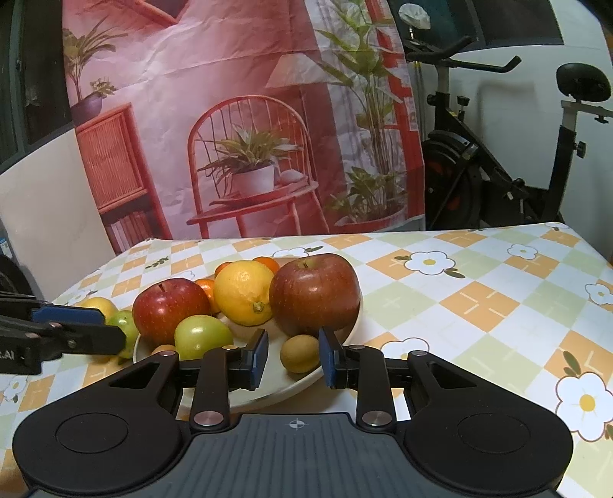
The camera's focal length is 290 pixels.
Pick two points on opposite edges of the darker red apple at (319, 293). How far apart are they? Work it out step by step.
Physical size ≈ 6.5 cm
Edge pixels: (271, 307), (358, 283)
Apparent size = √((358 - 271)² + (307 - 283)²) = 90 px
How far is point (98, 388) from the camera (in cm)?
5.9
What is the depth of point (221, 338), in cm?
18.7
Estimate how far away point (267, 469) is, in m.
0.042
